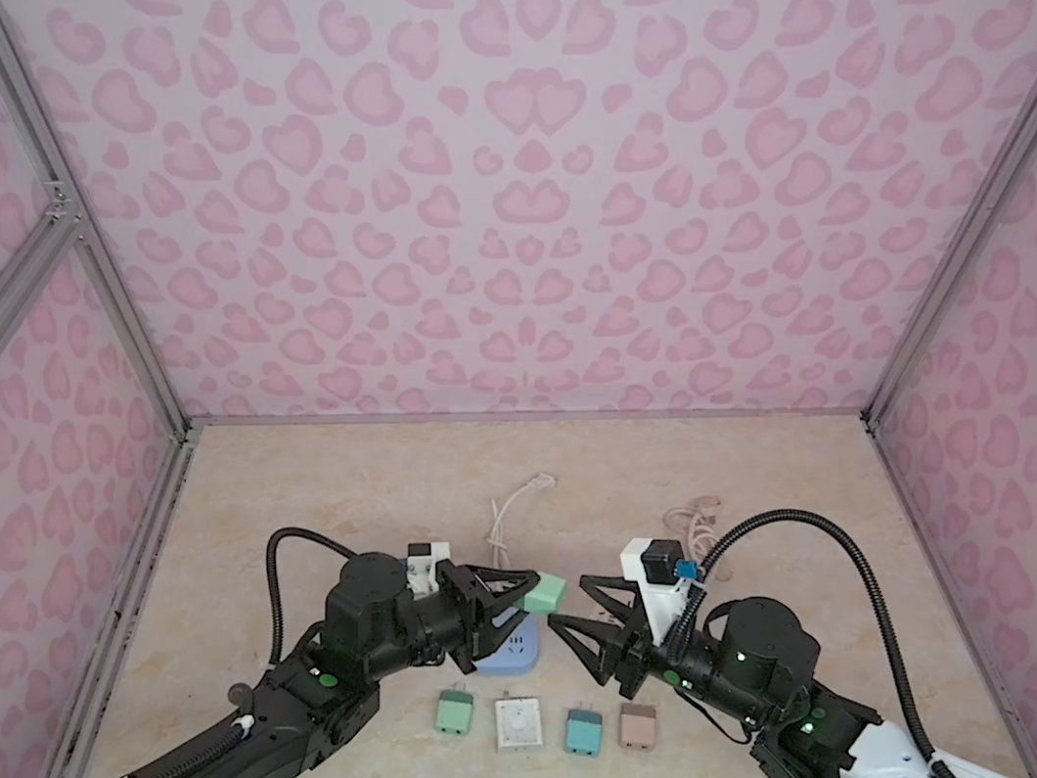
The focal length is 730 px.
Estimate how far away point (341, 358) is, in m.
1.17
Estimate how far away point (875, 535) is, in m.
1.08
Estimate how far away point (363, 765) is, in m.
0.87
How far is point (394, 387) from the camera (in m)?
1.23
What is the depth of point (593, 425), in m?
1.22
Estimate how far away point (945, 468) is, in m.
1.10
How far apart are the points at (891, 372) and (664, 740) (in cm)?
72.8
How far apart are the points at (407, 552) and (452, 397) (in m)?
0.51
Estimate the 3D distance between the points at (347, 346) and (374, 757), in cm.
61.7
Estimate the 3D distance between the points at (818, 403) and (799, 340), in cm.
15.6
